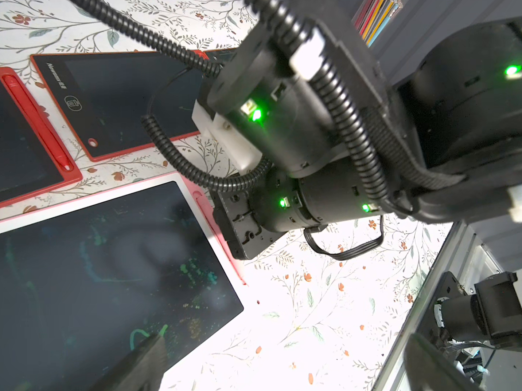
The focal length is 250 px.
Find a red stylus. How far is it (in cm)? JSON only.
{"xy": [29, 109], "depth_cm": 25.0}
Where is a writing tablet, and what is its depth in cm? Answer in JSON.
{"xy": [3, 158], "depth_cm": 22.4}
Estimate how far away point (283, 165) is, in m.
0.126
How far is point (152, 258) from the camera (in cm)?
24.8
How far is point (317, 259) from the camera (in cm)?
35.1
